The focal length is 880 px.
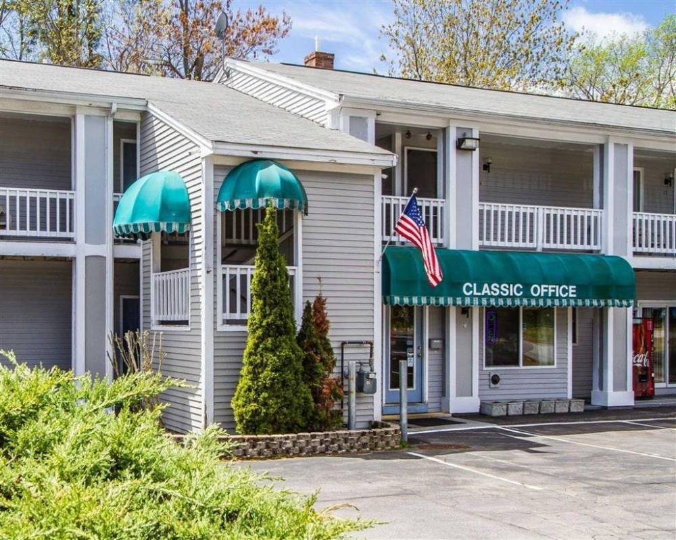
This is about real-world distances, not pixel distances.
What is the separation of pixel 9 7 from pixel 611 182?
2296 centimetres

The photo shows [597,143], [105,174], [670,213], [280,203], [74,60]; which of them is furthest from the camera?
[74,60]

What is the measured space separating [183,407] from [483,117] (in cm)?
828

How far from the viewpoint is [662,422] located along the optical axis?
17359mm

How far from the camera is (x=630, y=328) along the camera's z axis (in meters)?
19.4

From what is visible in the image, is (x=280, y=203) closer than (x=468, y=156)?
Yes

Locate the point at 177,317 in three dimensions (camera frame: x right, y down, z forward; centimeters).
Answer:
(-263, 79, 1434)

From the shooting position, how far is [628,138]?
1917 centimetres

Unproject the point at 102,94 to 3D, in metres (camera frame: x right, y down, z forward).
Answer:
(-4.28, -3.18, 15.94)

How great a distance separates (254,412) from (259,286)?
1.83m

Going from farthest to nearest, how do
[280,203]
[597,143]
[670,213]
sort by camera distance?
[670,213] → [597,143] → [280,203]

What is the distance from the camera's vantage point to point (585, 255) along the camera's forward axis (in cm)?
1847

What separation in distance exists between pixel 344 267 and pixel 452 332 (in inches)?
161

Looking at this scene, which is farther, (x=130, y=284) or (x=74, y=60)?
(x=74, y=60)

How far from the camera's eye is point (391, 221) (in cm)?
1645

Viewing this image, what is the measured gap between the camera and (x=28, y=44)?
3238cm

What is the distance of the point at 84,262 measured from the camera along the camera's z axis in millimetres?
15906

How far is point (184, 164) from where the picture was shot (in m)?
14.4

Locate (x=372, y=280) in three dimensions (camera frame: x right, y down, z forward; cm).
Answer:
(56, 17, 1445)

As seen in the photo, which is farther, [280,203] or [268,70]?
[268,70]

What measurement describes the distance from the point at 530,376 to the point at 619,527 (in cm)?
1001

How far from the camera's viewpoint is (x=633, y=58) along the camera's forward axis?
132ft

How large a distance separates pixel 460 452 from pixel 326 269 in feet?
11.6
